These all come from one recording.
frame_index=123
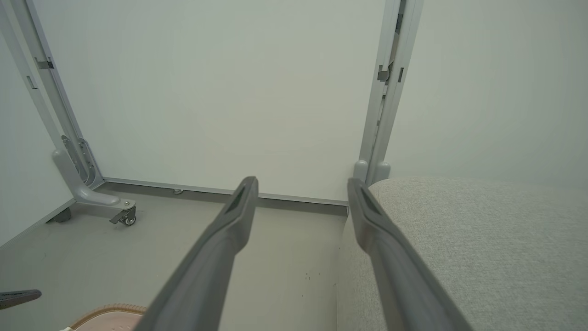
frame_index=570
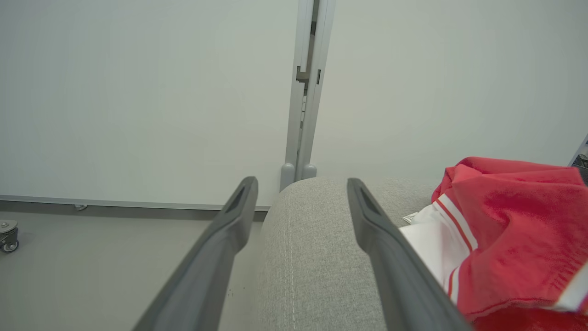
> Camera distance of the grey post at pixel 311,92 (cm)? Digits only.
58
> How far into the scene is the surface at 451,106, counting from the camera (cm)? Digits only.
62
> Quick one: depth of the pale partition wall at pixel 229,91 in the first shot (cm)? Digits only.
63
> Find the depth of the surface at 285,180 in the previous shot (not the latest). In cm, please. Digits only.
74
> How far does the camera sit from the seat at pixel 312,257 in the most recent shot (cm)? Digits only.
23
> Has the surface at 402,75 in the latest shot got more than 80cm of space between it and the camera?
nope
